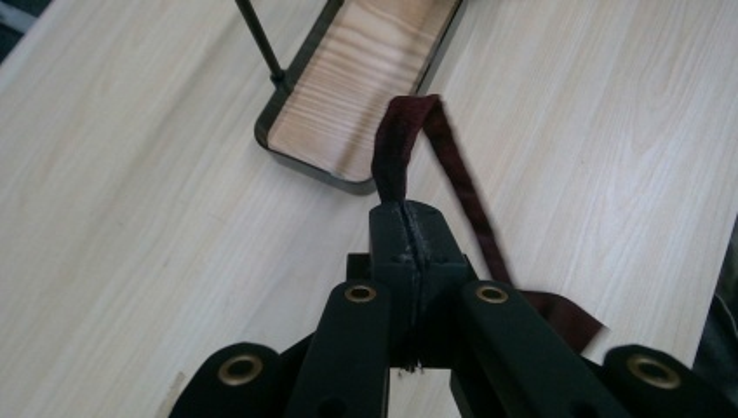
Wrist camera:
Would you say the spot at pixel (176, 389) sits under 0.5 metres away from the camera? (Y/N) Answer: Y.
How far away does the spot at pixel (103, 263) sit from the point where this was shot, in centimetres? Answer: 28.6 centimetres.
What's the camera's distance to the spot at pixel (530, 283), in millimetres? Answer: 251 millimetres.
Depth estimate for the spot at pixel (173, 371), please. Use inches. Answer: 10.2 inches.
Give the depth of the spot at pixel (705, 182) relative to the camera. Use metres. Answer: 0.256 metres.
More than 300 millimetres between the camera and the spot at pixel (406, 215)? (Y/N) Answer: N.
